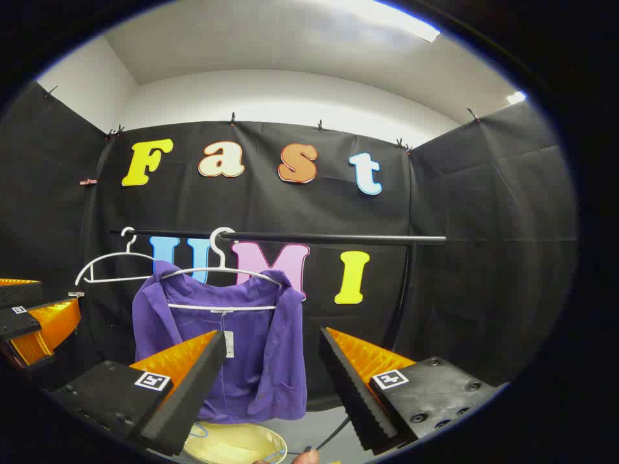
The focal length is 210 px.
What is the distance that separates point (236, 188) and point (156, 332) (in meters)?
0.78

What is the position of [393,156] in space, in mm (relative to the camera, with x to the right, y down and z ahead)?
(551, -533, 1159)

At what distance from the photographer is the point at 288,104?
3.684 ft

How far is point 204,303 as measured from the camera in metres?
0.37

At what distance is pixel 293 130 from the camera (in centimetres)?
101.4

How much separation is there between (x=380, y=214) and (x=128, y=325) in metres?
1.51

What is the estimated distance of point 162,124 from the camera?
847 millimetres

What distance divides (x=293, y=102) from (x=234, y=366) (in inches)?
61.79

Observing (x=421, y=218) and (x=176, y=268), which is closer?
(x=176, y=268)

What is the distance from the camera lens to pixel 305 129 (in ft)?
3.40

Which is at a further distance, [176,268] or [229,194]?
[229,194]

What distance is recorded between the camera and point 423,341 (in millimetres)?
860

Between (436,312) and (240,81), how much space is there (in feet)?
6.89

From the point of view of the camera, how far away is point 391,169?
1130mm

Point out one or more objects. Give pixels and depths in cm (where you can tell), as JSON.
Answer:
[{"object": "purple shirt", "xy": [244, 348], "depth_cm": 40.8}, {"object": "white hanger", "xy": [221, 273]}]

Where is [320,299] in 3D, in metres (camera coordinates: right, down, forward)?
(0.059, 0.356, 0.929)

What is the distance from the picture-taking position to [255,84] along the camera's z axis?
111.6cm

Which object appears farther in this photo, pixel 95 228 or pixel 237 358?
pixel 95 228
